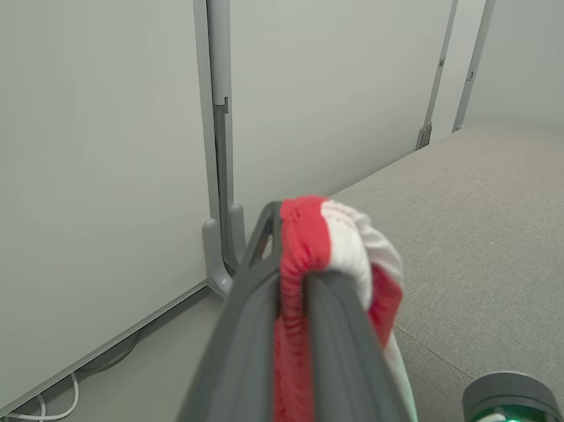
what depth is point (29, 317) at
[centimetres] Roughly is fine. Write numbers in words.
Fifty-nine centimetres.
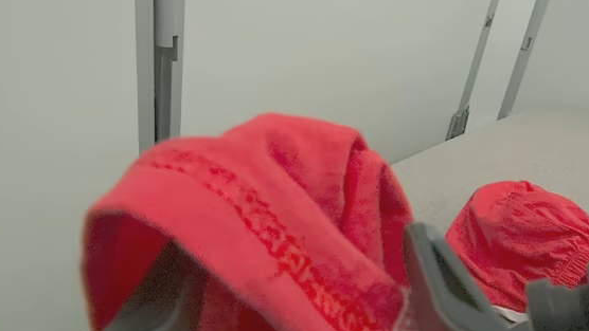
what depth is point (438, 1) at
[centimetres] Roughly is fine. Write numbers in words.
One hundred twenty-two centimetres.
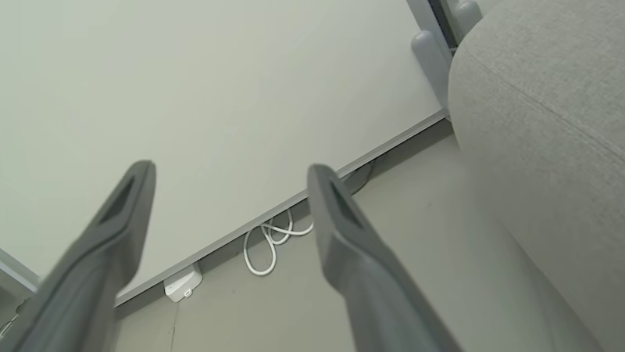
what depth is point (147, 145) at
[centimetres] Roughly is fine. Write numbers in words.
Sixty-eight centimetres.
